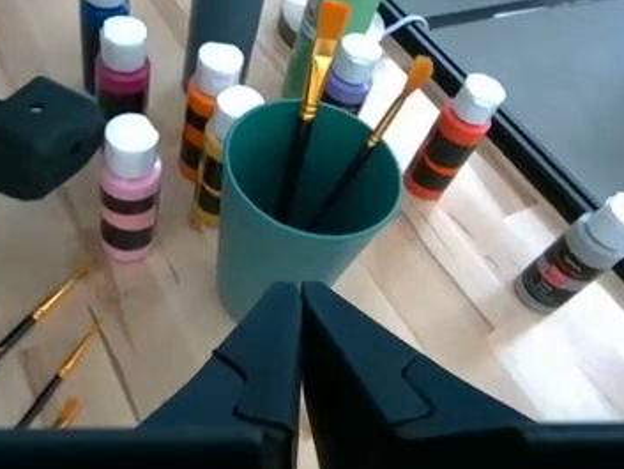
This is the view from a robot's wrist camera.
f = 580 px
Scrolling through this picture from its upper end, which of the pink-banded bottle at pixel column 131, row 163 or the teal cup do you come across first? the pink-banded bottle
Supposing the image were spun a quarter turn four times, would the teal cup lie to the left or right of the pink-banded bottle at pixel column 131, row 163? right
For an observer opposite the camera and looking at it, does the pink-banded bottle at pixel column 131, row 163 appear to the right of the teal cup? yes
